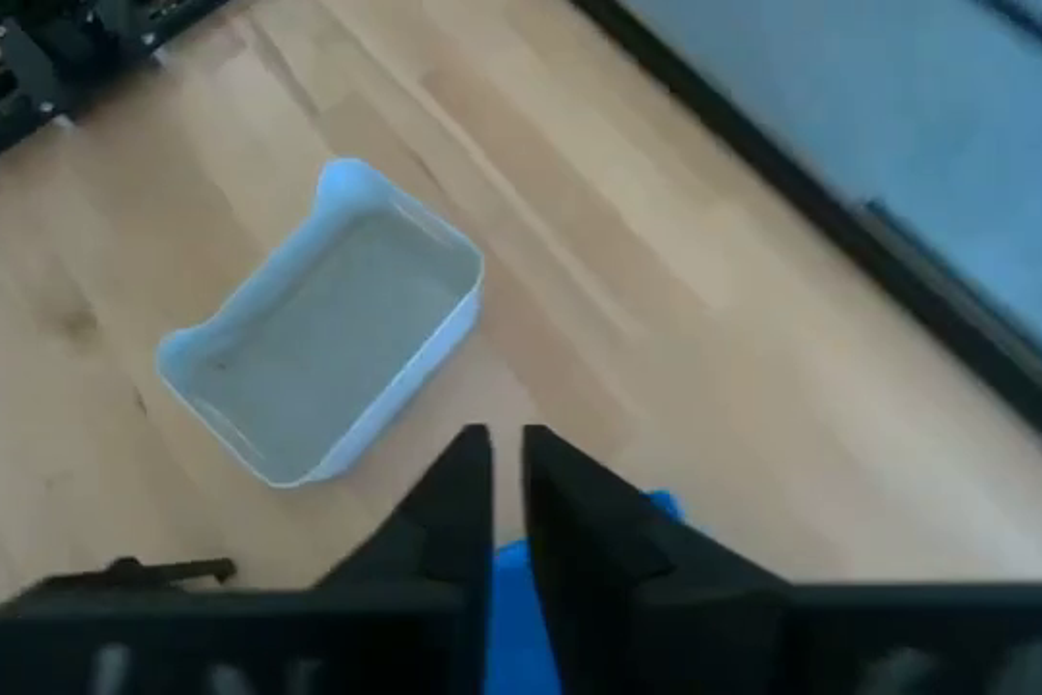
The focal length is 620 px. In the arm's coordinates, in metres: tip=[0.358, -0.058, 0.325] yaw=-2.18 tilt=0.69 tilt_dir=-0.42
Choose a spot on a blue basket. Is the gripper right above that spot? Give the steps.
Blue basket: pixel (520, 655)
Spot straight below the gripper: (544, 526)
Offset right in the picture ≈ -0.019 m
Offset up in the picture ≈ -0.080 m
Picture right, in the arm's axes = (cos(yaw), sin(yaw)) = (cos(-2.18), sin(-2.18)) = (-0.572, -0.820)
Picture up, in the arm's axes = (-sin(yaw), cos(yaw)) = (0.820, -0.572)
Move = offset right · picture right + offset up · picture up = -0.019 · (-0.572, -0.820) + (-0.080) · (0.820, -0.572) = (-0.055, 0.061) m
Target = tip + move = (0.358, -0.058) + (-0.055, 0.061) = (0.303, 0.003) m
Distance to move = √((-0.055)² + 0.061²) = 0.082 m
Lined up (within 0.02 m)? 0.082 ≥ 0.02, so no
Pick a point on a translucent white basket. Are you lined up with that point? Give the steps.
Translucent white basket: pixel (301, 367)
Spot straight below the gripper: (544, 526)
Offset right in the picture ≈ -0.176 m
Offset up in the picture ≈ 0.116 m
Picture right, in the arm's axes = (cos(yaw), sin(yaw)) = (cos(-2.18), sin(-2.18)) = (-0.572, -0.820)
Picture up, in the arm's axes = (-sin(yaw), cos(yaw)) = (0.820, -0.572)
Move = offset right · picture right + offset up · picture up = -0.176 · (-0.572, -0.820) + 0.116 · (0.820, -0.572) = (0.196, 0.078) m
Target = tip + move = (0.358, -0.058) + (0.196, 0.078) = (0.554, 0.020) m
Distance to move = √(0.196² + 0.078²) = 0.211 m
Lined up (within 0.02 m)? 0.211 ≥ 0.02, so no
